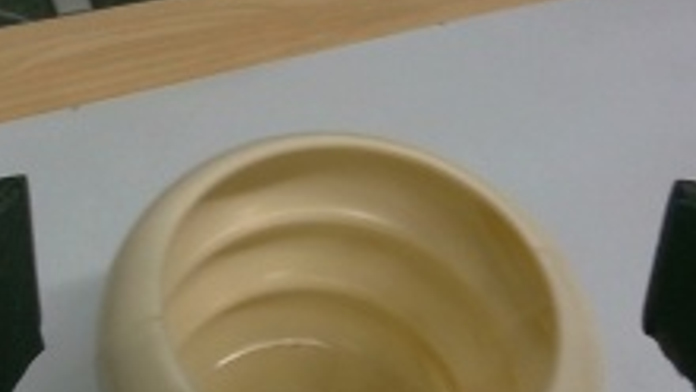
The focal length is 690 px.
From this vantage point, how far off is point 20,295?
Roughly 83 mm.
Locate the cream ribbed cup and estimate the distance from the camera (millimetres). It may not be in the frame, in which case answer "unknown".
352,339, 215 mm
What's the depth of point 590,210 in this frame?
Roughly 303 mm.
